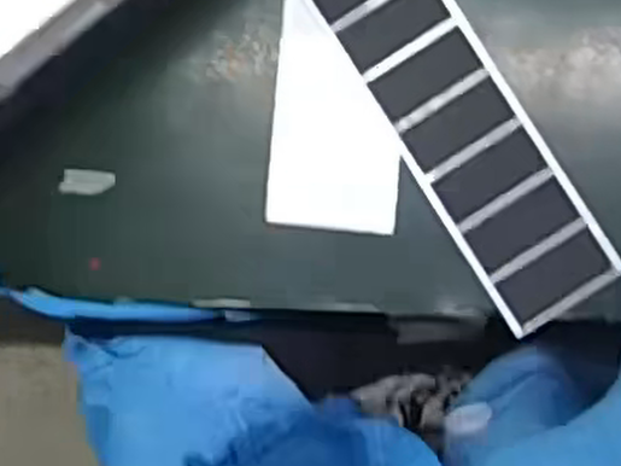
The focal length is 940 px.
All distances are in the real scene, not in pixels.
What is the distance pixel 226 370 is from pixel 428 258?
0.680 feet

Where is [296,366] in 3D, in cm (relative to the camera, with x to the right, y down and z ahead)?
(-0.9, 8.6, 62.0)

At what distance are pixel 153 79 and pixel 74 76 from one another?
3.7cm

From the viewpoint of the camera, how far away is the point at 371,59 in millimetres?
425

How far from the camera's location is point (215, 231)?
43.5 cm

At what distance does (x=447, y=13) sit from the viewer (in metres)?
0.423

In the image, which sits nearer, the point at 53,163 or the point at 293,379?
the point at 53,163

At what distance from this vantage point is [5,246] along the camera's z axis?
0.432 metres

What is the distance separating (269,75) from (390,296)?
115 millimetres

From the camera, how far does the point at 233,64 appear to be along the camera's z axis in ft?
1.406

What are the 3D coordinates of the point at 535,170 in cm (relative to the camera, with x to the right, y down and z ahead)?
(10.3, -2.8, 42.8)

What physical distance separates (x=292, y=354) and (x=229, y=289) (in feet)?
0.679

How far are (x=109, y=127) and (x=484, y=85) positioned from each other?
175 mm

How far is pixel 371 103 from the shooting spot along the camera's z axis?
426 mm

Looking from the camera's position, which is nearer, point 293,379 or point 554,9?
point 554,9

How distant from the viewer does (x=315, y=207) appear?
42.5 cm

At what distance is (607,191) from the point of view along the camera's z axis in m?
0.424

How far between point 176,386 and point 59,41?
0.288 metres

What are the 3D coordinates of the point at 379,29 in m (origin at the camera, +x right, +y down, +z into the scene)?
(0.032, -0.093, 0.424)

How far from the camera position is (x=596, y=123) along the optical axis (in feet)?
1.388

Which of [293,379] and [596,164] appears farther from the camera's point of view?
[293,379]
